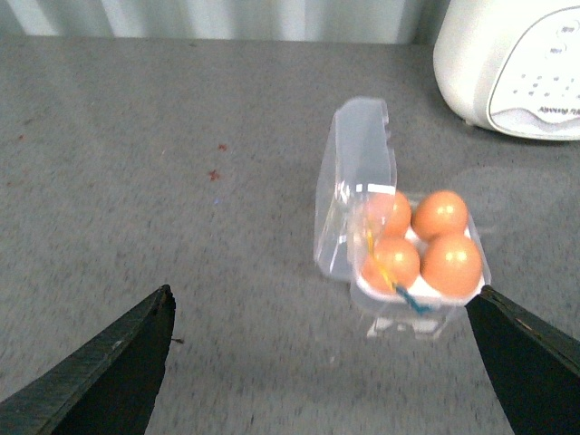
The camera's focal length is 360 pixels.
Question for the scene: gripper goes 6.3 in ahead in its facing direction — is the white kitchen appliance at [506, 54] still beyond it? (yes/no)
yes
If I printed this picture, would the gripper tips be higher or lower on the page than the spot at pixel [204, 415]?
higher
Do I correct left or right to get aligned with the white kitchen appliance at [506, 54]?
right
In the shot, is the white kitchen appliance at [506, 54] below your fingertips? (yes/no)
no
